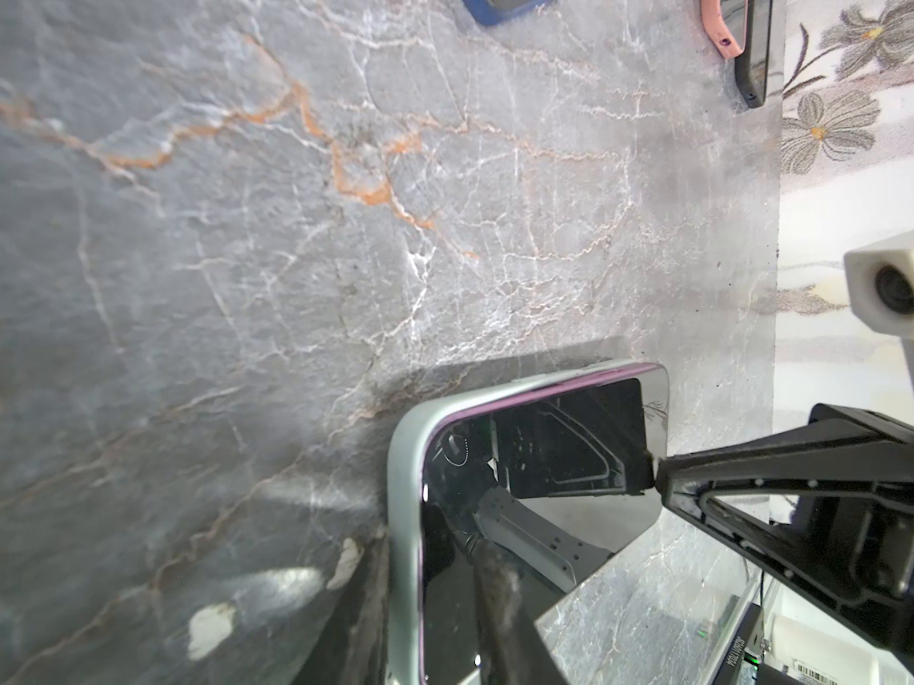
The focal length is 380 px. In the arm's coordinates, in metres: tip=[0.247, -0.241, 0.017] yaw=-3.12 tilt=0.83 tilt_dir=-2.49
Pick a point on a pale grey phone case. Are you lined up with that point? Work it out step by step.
Pale grey phone case: pixel (403, 534)
Where the gripper would land if lowered straight down: (423, 559)
Gap right in the picture ≈ -0.005 m
Gap up in the picture ≈ 0.007 m
Picture right, in the arm's axes = (cos(yaw), sin(yaw)) = (cos(-3.12), sin(-3.12)) = (-1.000, -0.022)
Picture up, in the arm's axes = (-sin(yaw), cos(yaw)) = (0.022, -1.000)
Move = gap right × picture right + gap up × picture up = -0.005 × (-1.000, -0.022) + 0.007 × (0.022, -1.000) = (0.005, -0.007) m
New position = tip + move = (0.247, -0.241) + (0.005, -0.007) = (0.252, -0.248) m
Length of the move = √(0.005² + (-0.007)²) = 0.009 m
Lined up (within 0.02 m)? 0.009 < 0.02, so yes
